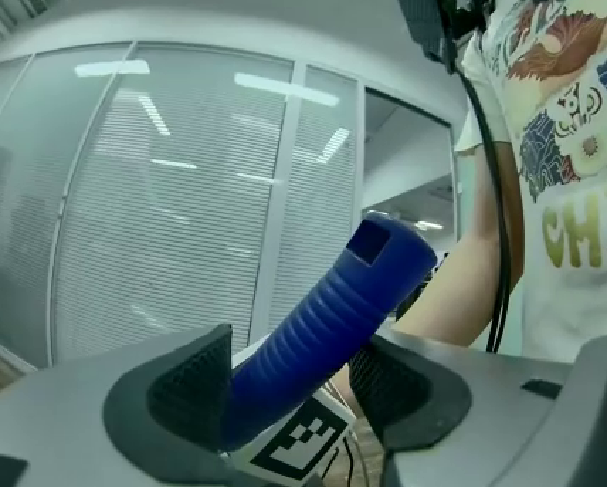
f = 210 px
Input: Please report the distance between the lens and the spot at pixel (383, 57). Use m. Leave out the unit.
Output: 1.379
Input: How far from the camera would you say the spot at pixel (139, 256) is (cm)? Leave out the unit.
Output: 93.6
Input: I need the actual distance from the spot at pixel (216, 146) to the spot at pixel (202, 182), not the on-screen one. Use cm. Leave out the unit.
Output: 22.3
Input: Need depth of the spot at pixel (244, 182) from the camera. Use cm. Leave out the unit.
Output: 109.4
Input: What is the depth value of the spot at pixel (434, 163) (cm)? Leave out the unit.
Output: 235.7
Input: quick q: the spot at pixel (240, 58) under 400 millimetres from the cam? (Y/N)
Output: N
